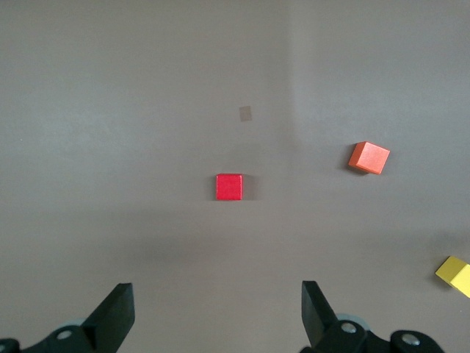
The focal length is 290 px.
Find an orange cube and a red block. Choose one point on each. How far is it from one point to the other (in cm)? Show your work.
Orange cube: pixel (369, 157), depth ≈ 53.4 cm
Red block: pixel (229, 184), depth ≈ 55.1 cm
Offset in the image plane ≈ 26.9 cm
Depth offset = 55.1 - 53.4 = 1.7 cm
Straight-line distance = √(offset in the image plane² + depth offset²) = √(26.9² + 1.7²) = 27.0 cm
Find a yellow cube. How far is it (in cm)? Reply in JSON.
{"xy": [454, 271], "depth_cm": 55.3}
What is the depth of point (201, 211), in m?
0.604
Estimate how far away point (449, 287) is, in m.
0.590
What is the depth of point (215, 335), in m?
0.624
